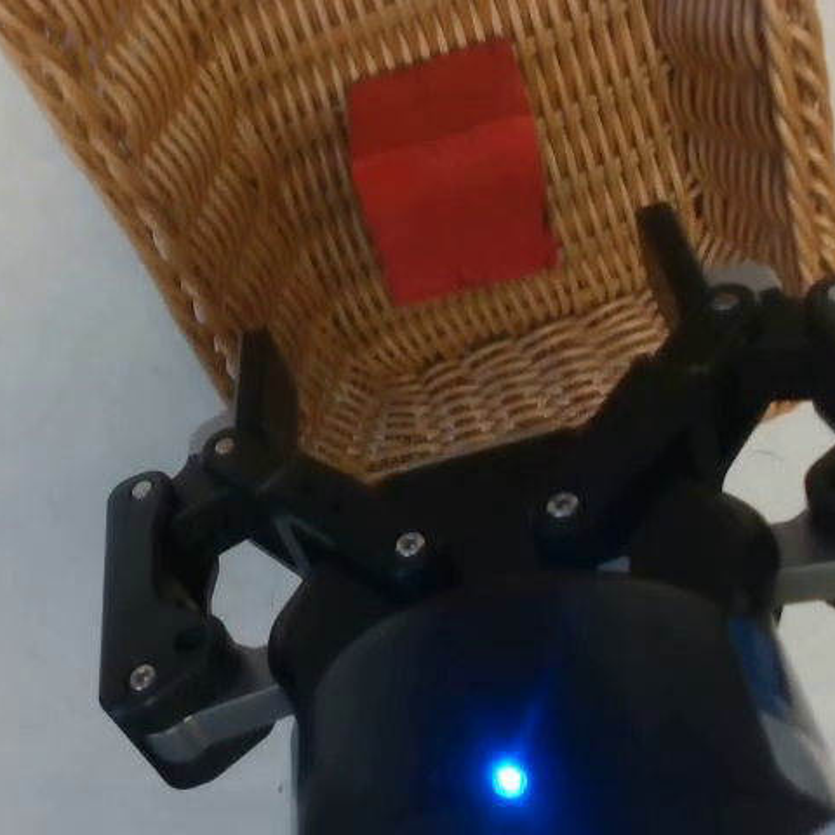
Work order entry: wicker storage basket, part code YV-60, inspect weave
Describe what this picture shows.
A black robotic gripper with its two fingers apart is positioned over a woven wicker basket. Inside the basket lies a red item with a crease or edge across it. The surface around the basket is pale and plain.
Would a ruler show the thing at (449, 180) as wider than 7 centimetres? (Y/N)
N
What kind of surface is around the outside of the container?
It is a plain, pale surface, whitish to light grey.
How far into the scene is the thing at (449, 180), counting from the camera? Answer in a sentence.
Relative to the camera, the thing at (449, 180) sits at a depth of 28.1 centimetres.
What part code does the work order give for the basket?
The part code given is YV-60.
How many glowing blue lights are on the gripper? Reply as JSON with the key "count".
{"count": 1}
